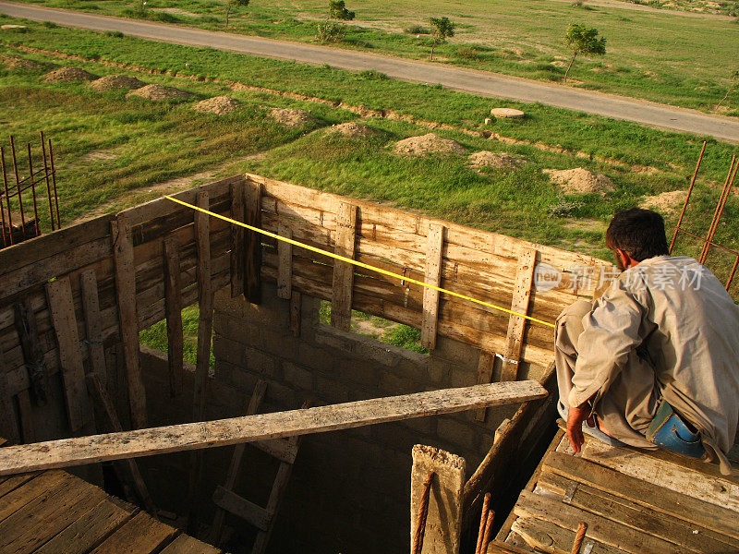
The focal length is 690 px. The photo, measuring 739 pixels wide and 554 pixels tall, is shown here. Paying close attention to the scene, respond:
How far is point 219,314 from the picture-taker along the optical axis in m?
8.37

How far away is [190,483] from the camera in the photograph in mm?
8117

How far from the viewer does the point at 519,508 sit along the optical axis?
12.2 feet

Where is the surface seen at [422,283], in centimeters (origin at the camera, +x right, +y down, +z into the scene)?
(50, 7, 648)

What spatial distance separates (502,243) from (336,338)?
2.40 metres

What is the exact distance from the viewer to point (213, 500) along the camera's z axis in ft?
25.5

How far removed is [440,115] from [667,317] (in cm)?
1681

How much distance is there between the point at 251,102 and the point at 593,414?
18.1 meters

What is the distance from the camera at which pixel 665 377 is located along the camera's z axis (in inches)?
155

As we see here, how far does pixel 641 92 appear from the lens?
2686cm

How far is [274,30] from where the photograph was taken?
35.6 metres

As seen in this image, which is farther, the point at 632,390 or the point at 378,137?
the point at 378,137

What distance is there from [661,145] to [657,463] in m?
16.2

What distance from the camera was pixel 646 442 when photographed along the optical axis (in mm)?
4184

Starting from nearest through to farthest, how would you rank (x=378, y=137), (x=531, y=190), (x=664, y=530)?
(x=664, y=530) < (x=531, y=190) < (x=378, y=137)

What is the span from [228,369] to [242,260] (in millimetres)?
1577

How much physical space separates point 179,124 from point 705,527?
1732cm

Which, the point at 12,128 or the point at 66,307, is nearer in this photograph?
the point at 66,307

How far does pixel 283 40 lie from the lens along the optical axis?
108 ft

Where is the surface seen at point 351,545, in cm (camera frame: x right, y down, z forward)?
(-21, 320, 818)

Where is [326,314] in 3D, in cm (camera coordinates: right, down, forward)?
(-69, 60, 1105)

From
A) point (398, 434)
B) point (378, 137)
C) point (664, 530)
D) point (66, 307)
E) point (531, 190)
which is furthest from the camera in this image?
point (378, 137)

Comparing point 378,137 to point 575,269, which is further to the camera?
point 378,137
